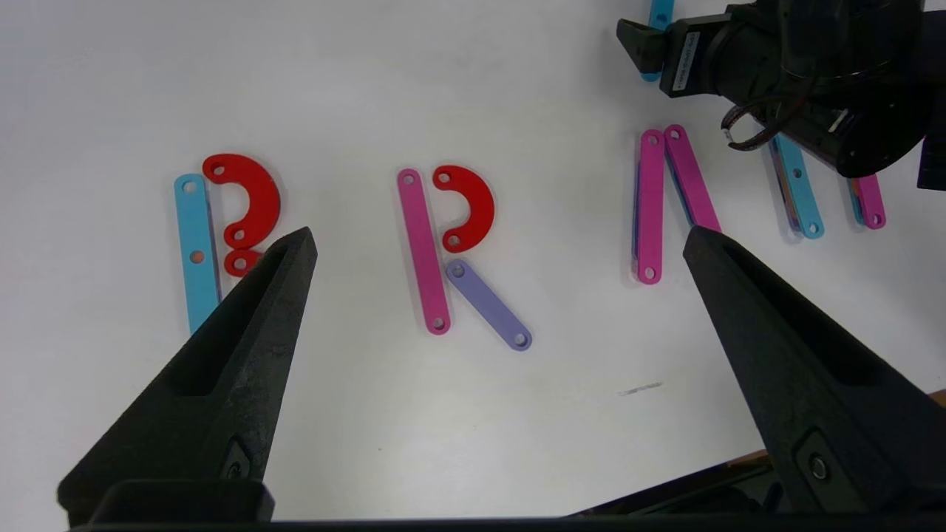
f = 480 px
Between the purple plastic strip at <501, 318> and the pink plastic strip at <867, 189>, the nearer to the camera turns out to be the purple plastic strip.
